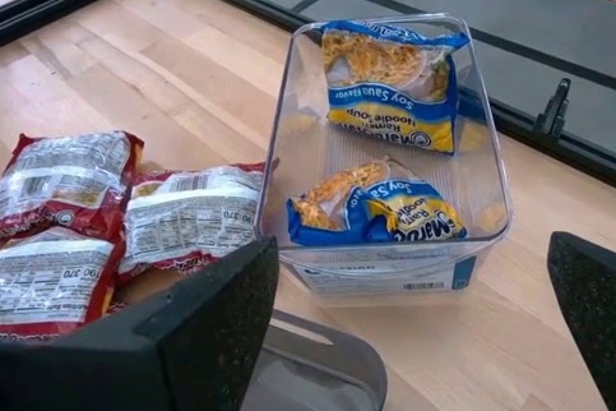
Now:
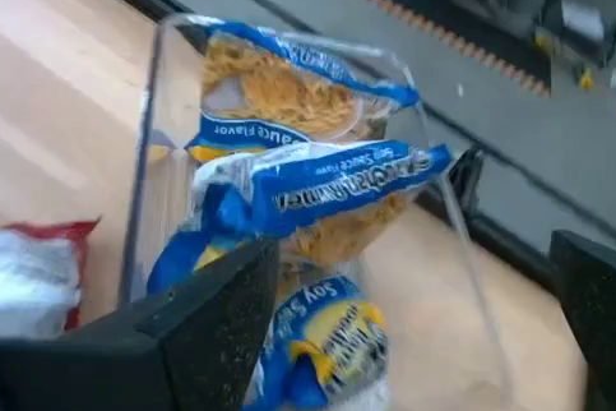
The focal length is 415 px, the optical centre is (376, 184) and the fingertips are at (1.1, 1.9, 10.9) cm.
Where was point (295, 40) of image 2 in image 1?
[381, 21]
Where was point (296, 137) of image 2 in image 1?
[384, 88]
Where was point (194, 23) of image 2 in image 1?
[313, 28]
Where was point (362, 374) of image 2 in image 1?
[421, 233]
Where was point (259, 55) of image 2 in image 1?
[354, 38]
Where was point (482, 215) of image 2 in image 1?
[566, 136]
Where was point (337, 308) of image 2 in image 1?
[410, 198]
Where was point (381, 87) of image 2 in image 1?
[438, 38]
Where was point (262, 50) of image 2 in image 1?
[354, 34]
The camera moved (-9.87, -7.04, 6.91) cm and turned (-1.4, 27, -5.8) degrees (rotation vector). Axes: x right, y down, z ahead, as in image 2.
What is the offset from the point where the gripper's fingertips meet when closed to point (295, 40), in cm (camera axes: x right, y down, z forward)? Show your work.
In image 1: (381, 21)
Lens distortion: small
Corrected for the turn = (381, 21) rotated by (1.4, -27, 5.8) degrees = (190, -18)
Disparity in x = 190 - 295 = -105 px
Pixels from centre = 190 - 376 = -186 px
Depth = (focal length · move right - pixels from centre · move ahead) / disparity = (415 · (-9.87) - (-186) · 6.91) / (-105) = (-4096.05 - (-1285.26)) / (-105) = -2810.79 / (-105) = 26.8 cm
Right of the camera = (x - centre x) · depth / focal length = (295 - 376) · 26.8 / 415 = -5.2 cm
Down from the camera = (y - centre y) · depth / focal length = (40 - 184) · 26.8 / 415 = -9.3 cm
Offset = (right, down, depth) - fingertips = (-5.2, -9.3, 26.8) - (1.1, 1.9, 10.9) = (-6.3, -11.2, 15.9) cm
Is that point where the fingertips would close? no
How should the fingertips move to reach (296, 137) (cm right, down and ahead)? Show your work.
In image 1: (384, 88)
Lens distortion: small
Corrected for the turn = (384, 88) rotated by (1.4, -27, 5.8) degrees = (186, 57)
Disparity in x = 186 - 296 = -110 px
Pixels from centre = 186 - 376 = -190 px
Depth = (focal length · move right - pixels from centre · move ahead) / disparity = (415 · (-9.87) - (-190) · 6.91) / (-110) = (-4096.05 - (-1312.9)) / (-110) = -2783.15 / (-110) = 25.3 cm
Right of the camera = (x - centre x) · depth / focal length = (296 - 376) · 25.3 / 415 = -4.9 cm
Down from the camera = (y - centre y) · depth / focal length = (137 - 184) · 25.3 / 415 = -2.9 cm
Offset = (right, down, depth) - fingertips = (-4.9, -2.9, 25.3) - (1.1, 1.9, 10.9) = (-6.0, -4.8, 14.4) cm
Is that point where the fingertips would close? no
